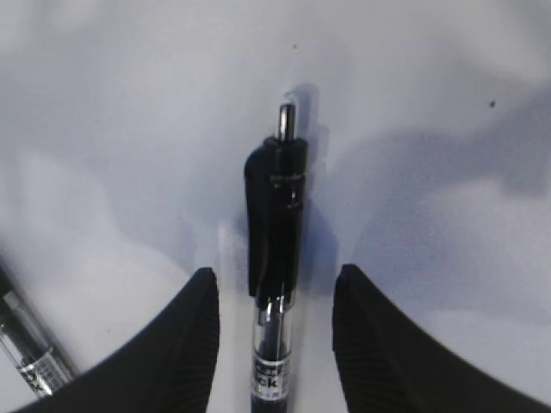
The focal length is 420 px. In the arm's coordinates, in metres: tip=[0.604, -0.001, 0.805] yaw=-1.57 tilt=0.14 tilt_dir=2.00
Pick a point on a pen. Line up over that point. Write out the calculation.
Pen: at (276, 258)
Where the gripper would land: (273, 278)
Error right in the picture ≈ 0.001 m
Error up in the picture ≈ 0.009 m
Picture right, in the arm's axes = (cos(yaw), sin(yaw)) = (cos(-1.57), sin(-1.57)) = (0.001, -1.000)
Picture up, in the arm's axes = (-sin(yaw), cos(yaw)) = (1.000, 0.001)
Move = error right · picture right + error up · picture up = 0.001 · (0.001, -1.000) + 0.009 · (1.000, 0.001) = (0.009, -0.001) m
Target = tip + move = (0.604, -0.001) + (0.009, -0.001) = (0.613, -0.002) m
Length of the move = √(0.009² + (-0.001)²) = 0.009 m
Lined up before moving (within 0.02 m)? 0.009 < 0.02, so yes
